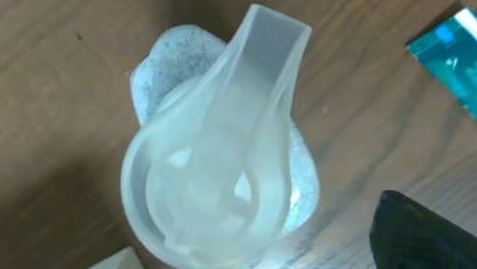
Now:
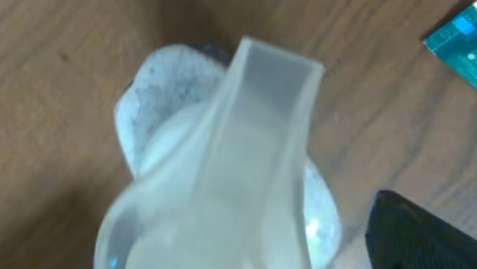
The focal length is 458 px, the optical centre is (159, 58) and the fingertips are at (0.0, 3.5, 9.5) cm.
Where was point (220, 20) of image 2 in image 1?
[226, 12]
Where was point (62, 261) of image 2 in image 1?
[63, 225]
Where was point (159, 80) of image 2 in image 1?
[173, 53]
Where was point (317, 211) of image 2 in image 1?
[299, 178]
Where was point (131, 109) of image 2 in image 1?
[146, 75]
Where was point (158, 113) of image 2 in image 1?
[169, 80]
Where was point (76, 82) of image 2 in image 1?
[88, 61]
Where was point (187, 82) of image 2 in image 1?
[197, 56]
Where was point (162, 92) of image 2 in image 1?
[175, 63]
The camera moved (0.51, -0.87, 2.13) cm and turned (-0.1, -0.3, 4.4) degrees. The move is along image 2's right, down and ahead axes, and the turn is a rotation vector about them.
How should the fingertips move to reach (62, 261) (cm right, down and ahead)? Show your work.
In image 1: (63, 225)
Lens distortion: small
Corrected for the turn = (63, 225) rotated by (0.1, 0.3, -4.4) degrees = (79, 231)
Shift in y = 231 - 261 = -30 px
Pixels from centre = 231 - 58 = 173 px
Depth = (focal length × move down - pixels from centre × move ahead) / shift = (458 × (-0.87) - 173 × 2.13) / (-30) = (-398.46 - 368.49) / (-30) = -766.95 / (-30) = 25.6 cm
Right of the camera = (x - centre x) × depth / focal length = (62 - 159) × 25.6 / 458 = -5.4 cm
Down from the camera = (y - centre y) × depth / focal length = (261 - 58) × 25.6 / 458 = 11.3 cm
Offset = (right, down, depth) - fingertips = (-5.4, 11.3, 25.6) - (0.0, 3.5, 9.5) = (-5.4, 7.8, 16.1) cm
If I closed now, would that point be between the fingertips? no
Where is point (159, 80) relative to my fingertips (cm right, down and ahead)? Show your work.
In image 1: (173, 53)
Lens distortion: small
Corrected for the turn = (173, 53) rotated by (0.1, 0.3, -4.4) degrees = (175, 51)
Shift in y = 51 - 80 = -29 px
Pixels from centre = 51 - 58 = -7 px
Depth = (focal length × move down - pixels from centre × move ahead) / shift = (458 × (-0.87) - (-7) × 2.13) / (-29) = (-398.46 - (-14.91)) / (-29) = -383.55 / (-29) = 13.2 cm
Right of the camera = (x - centre x) × depth / focal length = (159 - 159) × 13.2 / 458 = 0.0 cm
Down from the camera = (y - centre y) × depth / focal length = (80 - 58) × 13.2 / 458 = 0.6 cm
Offset = (right, down, depth) - fingertips = (0.0, 0.6, 13.2) - (0.0, 3.5, 9.5) = (0.0, -2.9, 3.7) cm
If I closed now, would that point be between the fingertips? no
